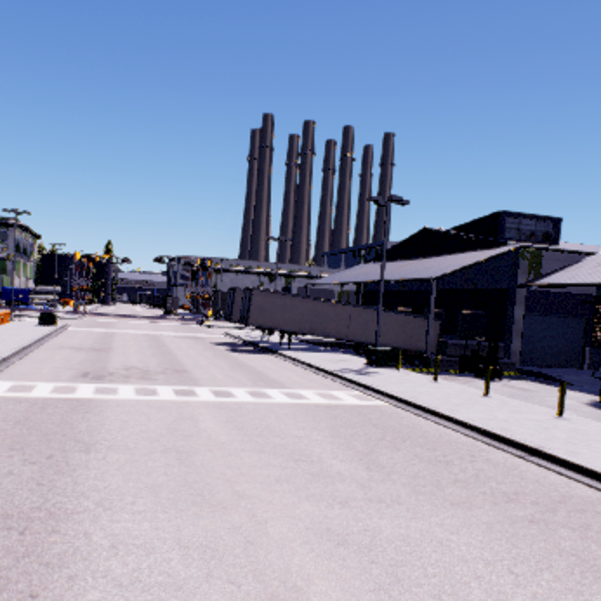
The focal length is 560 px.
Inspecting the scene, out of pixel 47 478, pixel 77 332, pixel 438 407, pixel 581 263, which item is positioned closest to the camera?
pixel 47 478

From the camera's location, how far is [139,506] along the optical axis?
8.80 meters

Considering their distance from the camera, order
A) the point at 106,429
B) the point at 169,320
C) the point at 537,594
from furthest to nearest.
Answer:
the point at 169,320, the point at 106,429, the point at 537,594

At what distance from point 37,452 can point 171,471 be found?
304cm

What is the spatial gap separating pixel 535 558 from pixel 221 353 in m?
29.2

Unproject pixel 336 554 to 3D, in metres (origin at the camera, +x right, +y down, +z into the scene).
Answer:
(0.49, 3.64, 7.70)

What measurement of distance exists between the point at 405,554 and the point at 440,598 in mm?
1173

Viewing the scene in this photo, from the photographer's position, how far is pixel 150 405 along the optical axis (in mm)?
17139

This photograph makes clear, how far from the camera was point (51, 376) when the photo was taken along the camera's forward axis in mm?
21415

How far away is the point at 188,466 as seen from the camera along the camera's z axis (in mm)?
11193

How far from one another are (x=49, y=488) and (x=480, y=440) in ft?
37.8

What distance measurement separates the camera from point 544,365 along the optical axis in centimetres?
3748

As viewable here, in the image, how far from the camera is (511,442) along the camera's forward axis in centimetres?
1523

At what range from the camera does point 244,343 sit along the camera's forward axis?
45.8 m

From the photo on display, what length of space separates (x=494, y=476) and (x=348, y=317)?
96.8ft

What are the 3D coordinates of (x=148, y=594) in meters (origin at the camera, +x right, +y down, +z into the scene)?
(-1.78, 3.46, 6.15)

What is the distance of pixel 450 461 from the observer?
44.1 feet

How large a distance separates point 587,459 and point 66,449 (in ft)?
40.0

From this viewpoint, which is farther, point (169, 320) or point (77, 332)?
point (169, 320)

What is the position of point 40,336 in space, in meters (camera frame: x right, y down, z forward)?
(-17.40, 2.52, 35.80)

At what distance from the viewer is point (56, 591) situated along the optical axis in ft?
19.8

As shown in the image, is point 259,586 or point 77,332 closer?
point 259,586

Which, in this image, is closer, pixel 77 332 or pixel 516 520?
pixel 516 520
